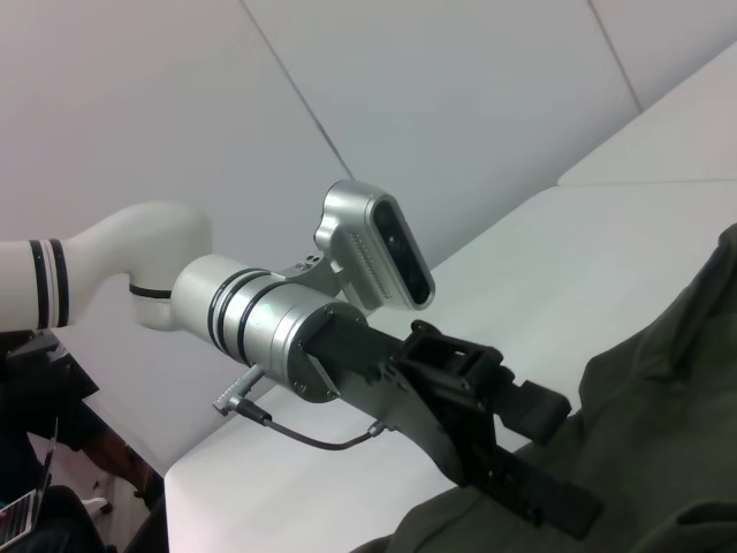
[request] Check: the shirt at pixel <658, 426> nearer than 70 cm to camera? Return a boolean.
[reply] True
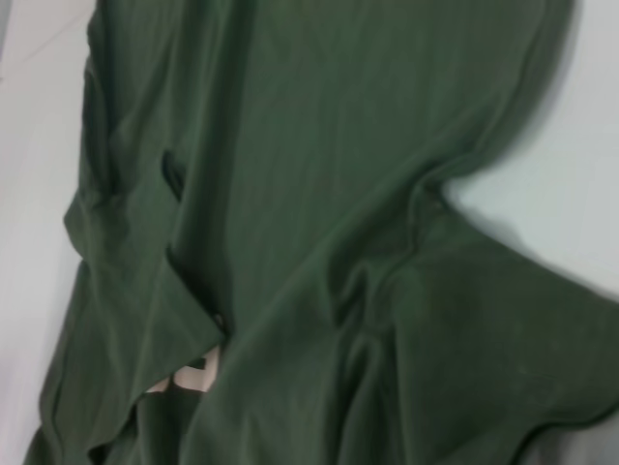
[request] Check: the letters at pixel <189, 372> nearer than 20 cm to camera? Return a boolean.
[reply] False
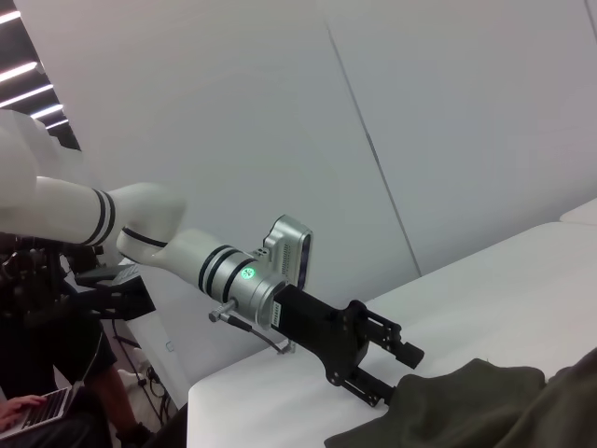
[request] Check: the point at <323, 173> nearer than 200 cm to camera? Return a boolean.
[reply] True
